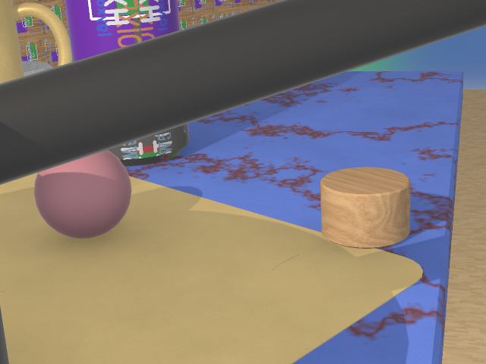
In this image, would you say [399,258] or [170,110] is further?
[399,258]

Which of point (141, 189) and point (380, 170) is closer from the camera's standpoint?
point (380, 170)

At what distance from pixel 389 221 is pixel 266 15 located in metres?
0.146

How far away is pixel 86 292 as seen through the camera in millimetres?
275

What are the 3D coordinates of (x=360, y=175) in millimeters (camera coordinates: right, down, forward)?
(51, -3, 314)

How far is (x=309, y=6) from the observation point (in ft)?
0.568

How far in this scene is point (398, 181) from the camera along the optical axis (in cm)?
30.4

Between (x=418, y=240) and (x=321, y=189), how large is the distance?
4.6 cm

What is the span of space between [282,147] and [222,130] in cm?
6.4

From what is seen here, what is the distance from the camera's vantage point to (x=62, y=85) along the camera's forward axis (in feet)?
0.523

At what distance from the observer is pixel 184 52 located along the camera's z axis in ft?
0.542

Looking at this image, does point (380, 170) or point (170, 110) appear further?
point (380, 170)

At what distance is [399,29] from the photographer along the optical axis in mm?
178

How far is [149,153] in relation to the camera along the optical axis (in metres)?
0.426

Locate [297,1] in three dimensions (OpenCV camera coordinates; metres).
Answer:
(0.013, -0.044, 0.175)

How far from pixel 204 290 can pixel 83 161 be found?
0.270ft

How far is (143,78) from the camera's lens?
16.2cm
